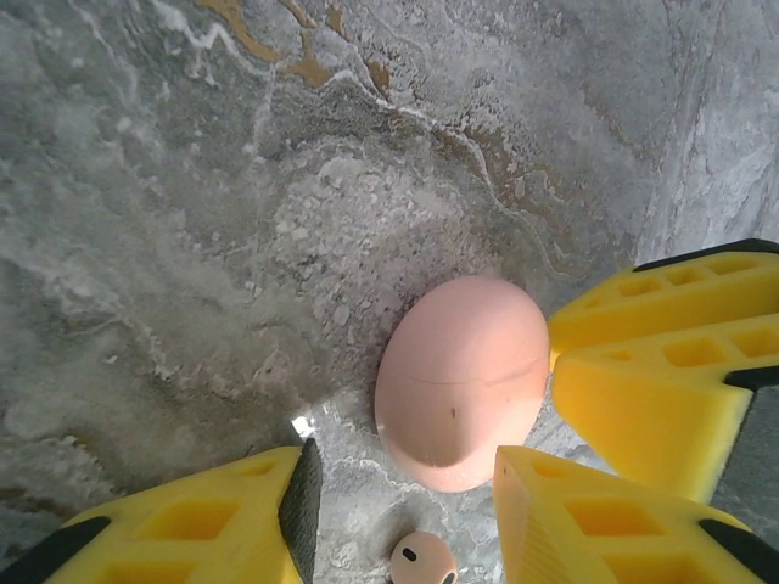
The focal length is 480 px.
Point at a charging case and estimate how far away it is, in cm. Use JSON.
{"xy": [460, 383], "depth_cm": 9.4}
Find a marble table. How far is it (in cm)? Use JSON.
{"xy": [146, 183], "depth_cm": 6.7}
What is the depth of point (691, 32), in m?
0.194
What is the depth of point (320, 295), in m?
0.091
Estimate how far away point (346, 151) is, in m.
0.089
